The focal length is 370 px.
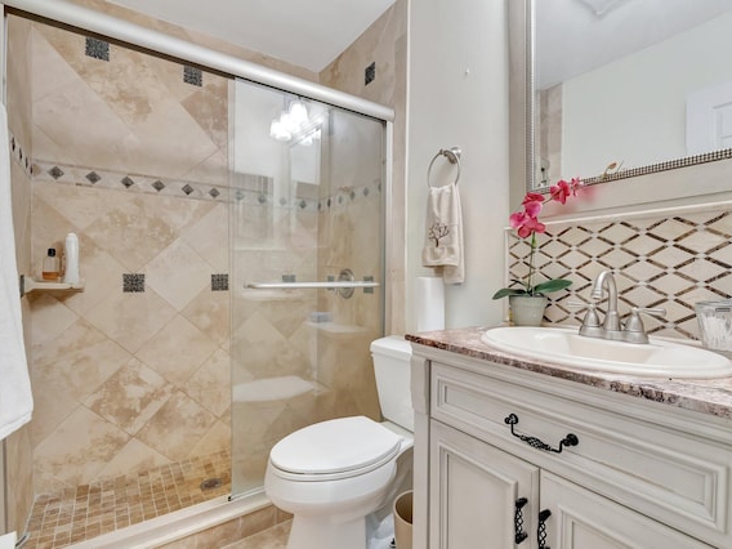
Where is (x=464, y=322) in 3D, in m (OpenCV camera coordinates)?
(0.39, 0.19, 1.45)

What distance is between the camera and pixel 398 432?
4.77ft

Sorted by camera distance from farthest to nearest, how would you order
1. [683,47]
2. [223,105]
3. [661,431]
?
[223,105], [683,47], [661,431]

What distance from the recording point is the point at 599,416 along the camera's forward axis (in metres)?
0.62

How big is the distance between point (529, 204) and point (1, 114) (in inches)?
51.7

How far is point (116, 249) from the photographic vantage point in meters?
1.88

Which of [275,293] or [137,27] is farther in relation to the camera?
[275,293]

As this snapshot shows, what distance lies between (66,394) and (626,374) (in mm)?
2230

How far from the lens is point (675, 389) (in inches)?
20.9

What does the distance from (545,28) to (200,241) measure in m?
1.87

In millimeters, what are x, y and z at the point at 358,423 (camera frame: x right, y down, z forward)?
(-26, 583, 1443)

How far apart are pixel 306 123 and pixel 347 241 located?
60 centimetres

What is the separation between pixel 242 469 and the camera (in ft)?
5.17

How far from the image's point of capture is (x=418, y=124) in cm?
170

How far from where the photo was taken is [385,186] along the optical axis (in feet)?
6.03

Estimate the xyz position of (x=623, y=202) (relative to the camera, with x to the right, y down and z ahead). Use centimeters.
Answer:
(72, -20, 101)

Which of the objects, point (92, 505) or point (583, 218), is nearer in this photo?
point (583, 218)

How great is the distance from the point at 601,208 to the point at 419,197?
0.78 metres

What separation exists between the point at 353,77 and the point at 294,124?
1.95 feet

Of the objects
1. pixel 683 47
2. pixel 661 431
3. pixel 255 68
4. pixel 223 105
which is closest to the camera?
pixel 661 431

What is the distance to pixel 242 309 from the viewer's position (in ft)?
5.19

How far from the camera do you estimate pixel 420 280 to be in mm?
1442
